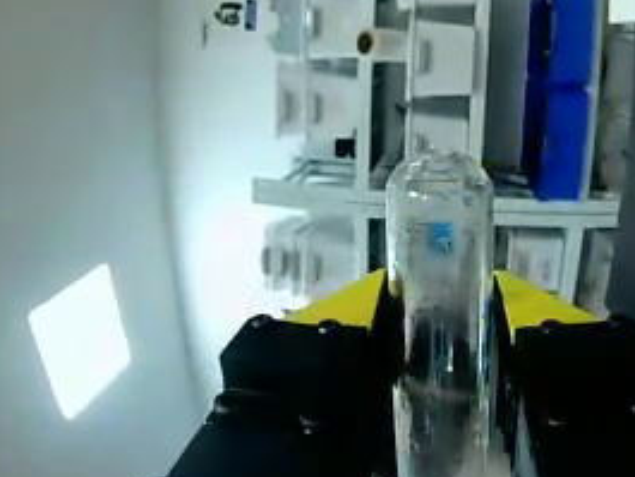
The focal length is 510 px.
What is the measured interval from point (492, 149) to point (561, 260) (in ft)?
2.130

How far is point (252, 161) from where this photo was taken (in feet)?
8.576

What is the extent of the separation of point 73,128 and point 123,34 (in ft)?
1.830

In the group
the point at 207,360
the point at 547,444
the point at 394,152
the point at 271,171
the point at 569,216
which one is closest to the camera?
the point at 547,444

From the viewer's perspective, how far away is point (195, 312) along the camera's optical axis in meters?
3.143

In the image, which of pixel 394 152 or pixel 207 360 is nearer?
pixel 394 152

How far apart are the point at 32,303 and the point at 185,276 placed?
1.184m

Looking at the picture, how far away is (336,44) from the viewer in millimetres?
1790

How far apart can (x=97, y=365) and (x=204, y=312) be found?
91.5cm

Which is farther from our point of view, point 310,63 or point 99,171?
point 99,171

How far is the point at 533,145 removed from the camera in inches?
80.16

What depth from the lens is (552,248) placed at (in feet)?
6.153

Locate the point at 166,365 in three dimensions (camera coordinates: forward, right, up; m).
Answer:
(3.077, -0.977, -0.843)

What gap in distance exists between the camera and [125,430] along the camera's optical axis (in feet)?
8.740

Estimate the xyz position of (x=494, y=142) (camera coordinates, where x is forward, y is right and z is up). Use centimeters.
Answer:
(221.3, 82.0, 43.4)

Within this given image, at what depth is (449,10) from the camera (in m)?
1.653

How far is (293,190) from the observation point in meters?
2.007
